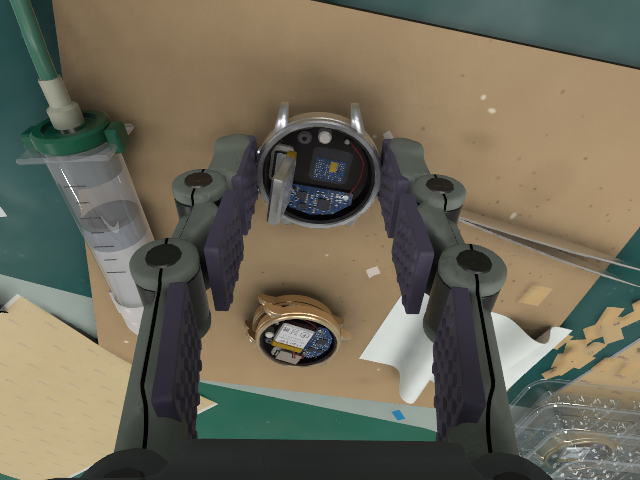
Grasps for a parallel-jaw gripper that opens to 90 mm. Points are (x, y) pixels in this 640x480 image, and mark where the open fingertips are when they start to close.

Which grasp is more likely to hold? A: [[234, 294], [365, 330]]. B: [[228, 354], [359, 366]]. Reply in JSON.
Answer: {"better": "A", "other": "misses"}

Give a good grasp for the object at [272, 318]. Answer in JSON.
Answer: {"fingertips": [[223, 313], [370, 319]]}

